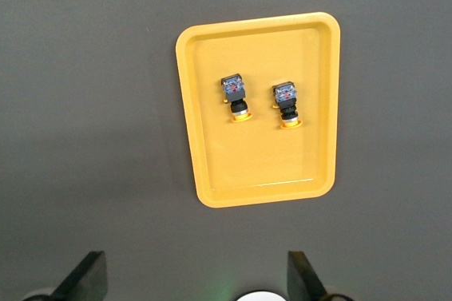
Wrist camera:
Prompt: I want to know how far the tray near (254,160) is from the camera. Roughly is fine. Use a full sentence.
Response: In this image, the depth of the tray near (254,160) is roughly 0.60 meters.

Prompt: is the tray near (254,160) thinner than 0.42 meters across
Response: yes

